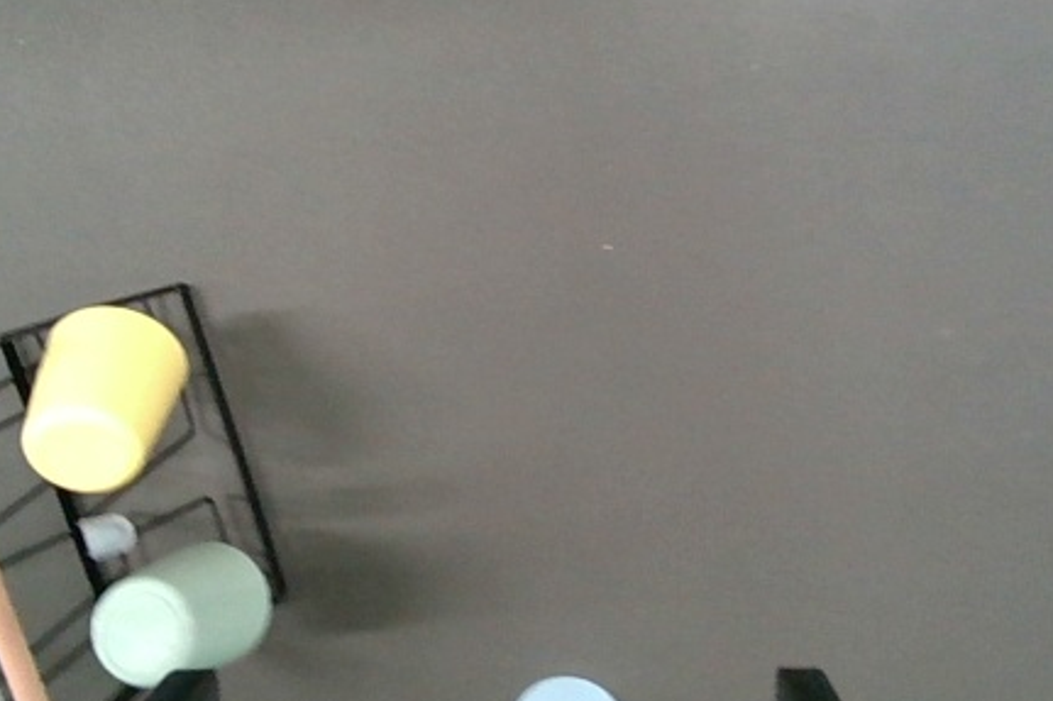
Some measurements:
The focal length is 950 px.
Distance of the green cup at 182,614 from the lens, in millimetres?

It's roughly 499 millimetres from the lens.

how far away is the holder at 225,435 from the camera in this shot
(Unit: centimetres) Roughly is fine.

Around 64 centimetres.

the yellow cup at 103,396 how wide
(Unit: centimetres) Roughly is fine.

I'd estimate 7 centimetres.

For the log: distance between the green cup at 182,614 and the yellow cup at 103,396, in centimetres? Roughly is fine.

12 centimetres or so.

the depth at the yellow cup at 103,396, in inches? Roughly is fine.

I'd say 19 inches.

